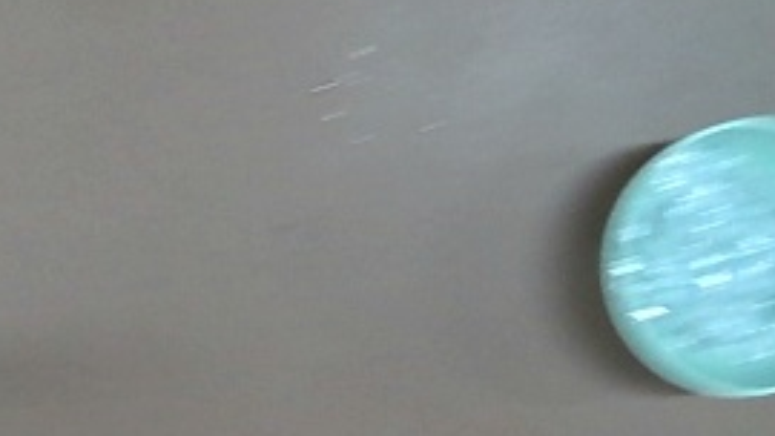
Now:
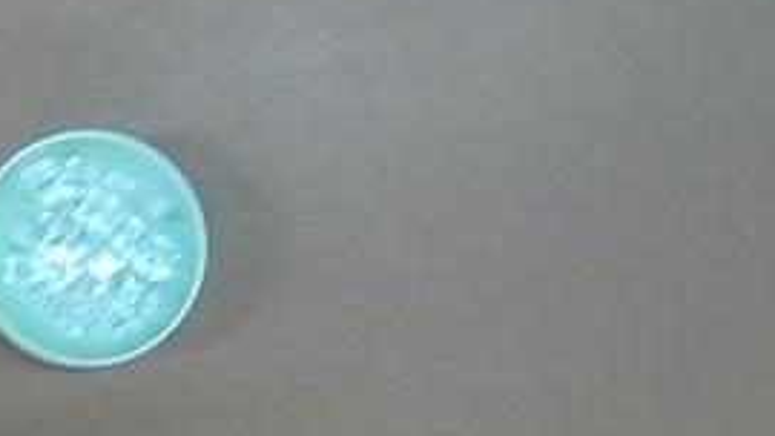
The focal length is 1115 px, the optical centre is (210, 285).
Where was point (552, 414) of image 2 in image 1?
out of view
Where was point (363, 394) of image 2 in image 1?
out of view
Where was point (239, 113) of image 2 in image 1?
out of view
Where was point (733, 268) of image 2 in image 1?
out of view
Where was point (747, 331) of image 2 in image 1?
out of view
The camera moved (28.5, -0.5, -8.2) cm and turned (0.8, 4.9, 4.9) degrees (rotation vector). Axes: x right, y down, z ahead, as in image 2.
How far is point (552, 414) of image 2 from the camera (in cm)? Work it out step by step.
Same point in image 1: out of view, so can't triangulate
Depth by eye ≈ 70.7 cm
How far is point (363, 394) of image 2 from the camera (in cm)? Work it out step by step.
Same point in image 1: out of view, so can't triangulate
Depth by eye ≈ 70.1 cm
